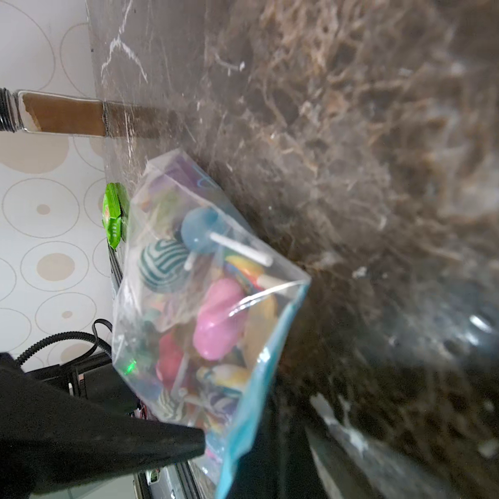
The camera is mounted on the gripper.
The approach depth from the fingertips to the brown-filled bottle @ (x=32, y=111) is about 10.9 in.
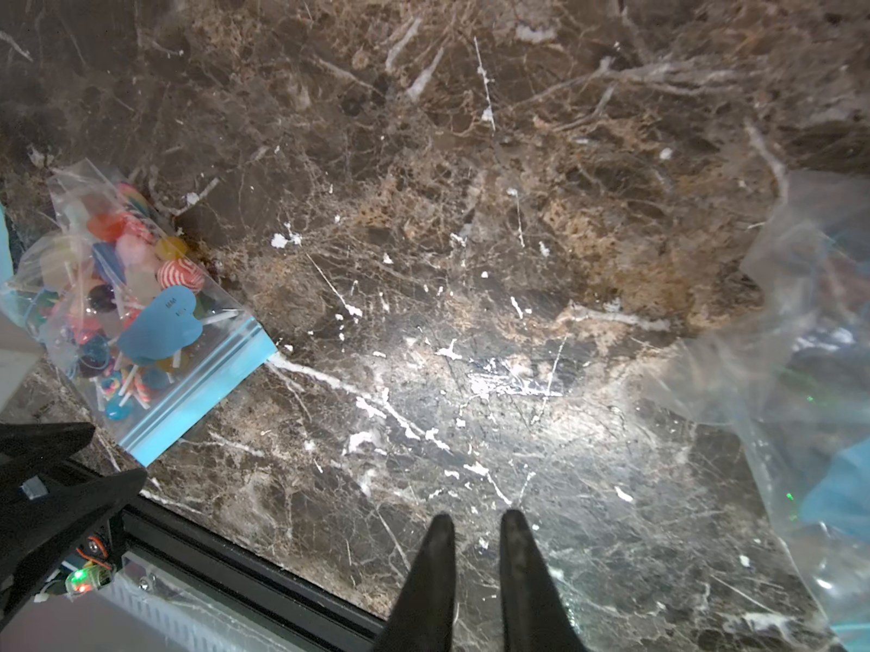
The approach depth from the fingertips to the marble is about 4.2 in.
